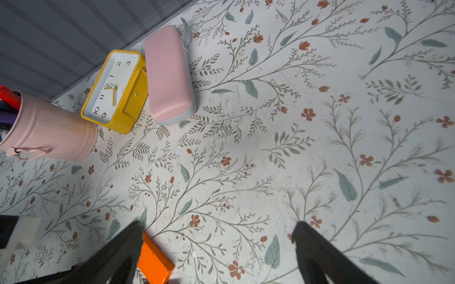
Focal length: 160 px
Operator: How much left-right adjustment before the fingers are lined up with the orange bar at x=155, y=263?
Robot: 0.089 metres left
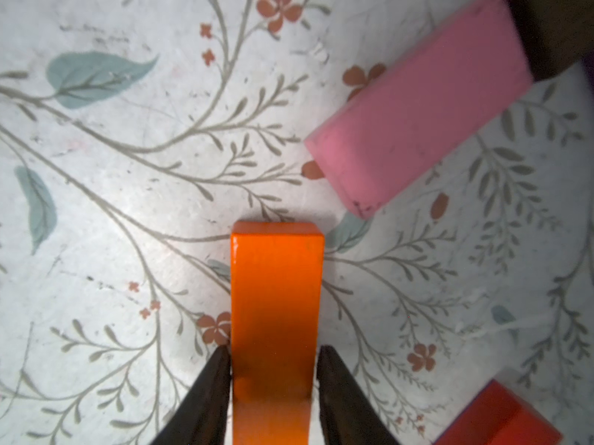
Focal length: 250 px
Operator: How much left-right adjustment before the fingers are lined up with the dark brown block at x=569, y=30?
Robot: 0.082 metres right
